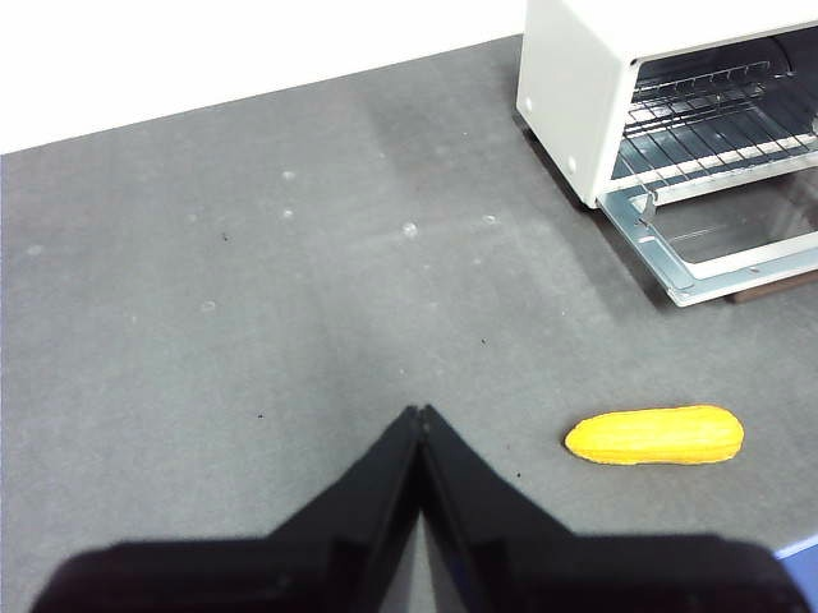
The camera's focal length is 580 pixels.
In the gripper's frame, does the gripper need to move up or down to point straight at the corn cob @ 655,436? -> In the gripper frame, pointing straight at the corn cob @ 655,436 requires the gripper to move down.
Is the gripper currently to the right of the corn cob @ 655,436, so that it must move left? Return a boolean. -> False
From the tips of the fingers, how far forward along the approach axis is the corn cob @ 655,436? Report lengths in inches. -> In the pointing direction, the distance still to close between the jaws and the corn cob @ 655,436 is 11.1 inches.
